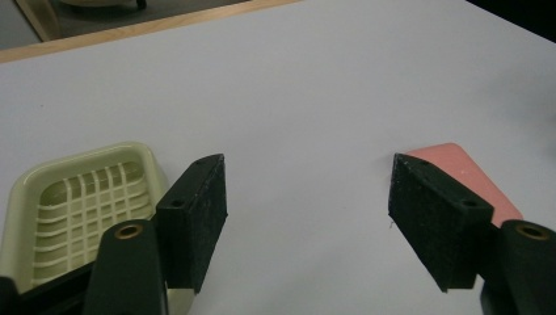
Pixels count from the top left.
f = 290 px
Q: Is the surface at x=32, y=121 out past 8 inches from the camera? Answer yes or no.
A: yes
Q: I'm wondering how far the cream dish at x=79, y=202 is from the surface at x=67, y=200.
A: 0.4 inches
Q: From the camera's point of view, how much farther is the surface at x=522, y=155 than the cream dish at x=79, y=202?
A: 2.6 inches
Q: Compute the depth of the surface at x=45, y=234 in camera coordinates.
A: 6.8 inches
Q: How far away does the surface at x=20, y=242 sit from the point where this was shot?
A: 6.2 inches
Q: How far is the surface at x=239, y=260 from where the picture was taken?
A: 7.3 inches
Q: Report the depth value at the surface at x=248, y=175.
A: 9.0 inches
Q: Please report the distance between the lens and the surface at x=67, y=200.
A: 7.6 inches
